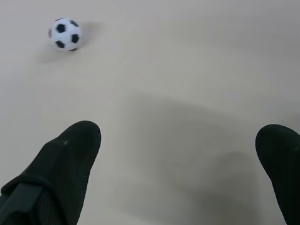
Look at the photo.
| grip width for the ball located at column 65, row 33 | 2.4 centimeters |
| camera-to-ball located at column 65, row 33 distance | 19.0 centimeters |
